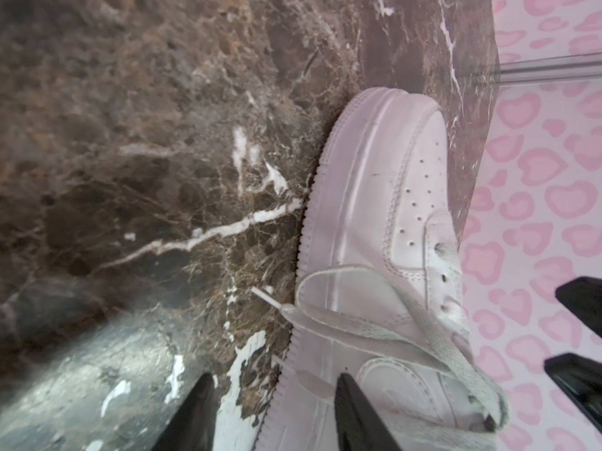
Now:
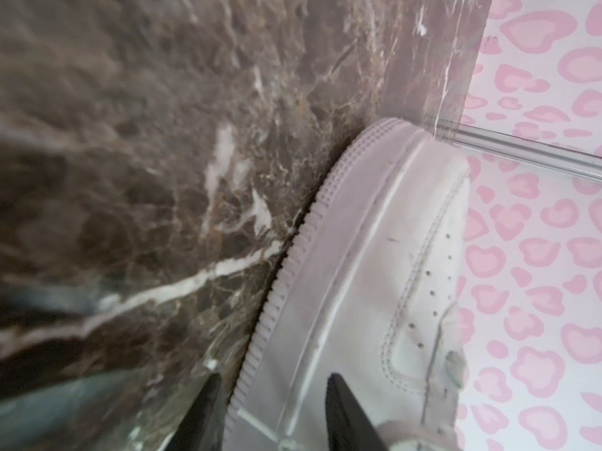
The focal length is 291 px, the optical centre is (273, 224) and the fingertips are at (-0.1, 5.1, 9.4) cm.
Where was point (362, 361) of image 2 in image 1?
[370, 265]
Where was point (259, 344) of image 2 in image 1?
[301, 275]
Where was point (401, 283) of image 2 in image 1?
[387, 202]
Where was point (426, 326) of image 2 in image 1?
[413, 229]
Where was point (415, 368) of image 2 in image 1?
[411, 261]
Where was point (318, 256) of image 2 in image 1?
[327, 202]
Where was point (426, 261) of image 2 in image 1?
[404, 183]
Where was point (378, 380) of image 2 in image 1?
[384, 275]
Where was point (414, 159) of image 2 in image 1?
[384, 113]
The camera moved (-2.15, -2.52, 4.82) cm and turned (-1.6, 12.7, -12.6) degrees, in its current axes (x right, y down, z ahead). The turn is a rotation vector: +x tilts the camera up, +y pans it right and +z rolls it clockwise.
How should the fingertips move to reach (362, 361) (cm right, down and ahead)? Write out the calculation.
Same point in image 1: (370, 265)
Lens distortion: small
Corrected for the turn = (370, 265) rotated by (1.6, -12.7, 12.6) degrees = (293, 268)
Parallax in y = 268 - 361 = -93 px
Pixels from centre = 268 - 224 = 44 px
Depth = (focal length * move down - pixels from centre * move ahead) / parallax = (291 * (-2.52) - 44 * 4.82) / (-93) = (-733.32 - 212.08) / (-93) = -945.4 / (-93) = 10.2 cm
Right of the camera: about 3.1 cm
Down from the camera: about 4.5 cm
From the fingertips = (right, down, depth) - fingertips = (3.1, 4.5, 10.2) - (-0.1, 5.1, 9.4) = (3.2, -0.6, 0.8) cm
If I closed now, would that point be between the fingertips? maybe
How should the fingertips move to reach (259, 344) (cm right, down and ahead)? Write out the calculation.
Same point in image 1: (301, 275)
Lens distortion: small
Corrected for the turn = (301, 275) rotated by (1.6, -12.7, 12.6) degrees = (226, 265)
Parallax in y = 265 - 344 = -79 px
Pixels from centre = 265 - 224 = 41 px
Depth = (focal length * move down - pixels from centre * move ahead) / parallax = (291 * (-2.52) - 41 * 4.82) / (-79) = (-733.32 - 197.62) / (-79) = -930.94 / (-79) = 11.8 cm
Right of the camera: about -0.5 cm
Down from the camera: about 4.6 cm
From the fingertips = (right, down, depth) - fingertips = (-0.5, 4.6, 11.8) - (-0.1, 5.1, 9.4) = (-0.4, -0.5, 2.4) cm
If I closed now, would that point be between the fingertips? no
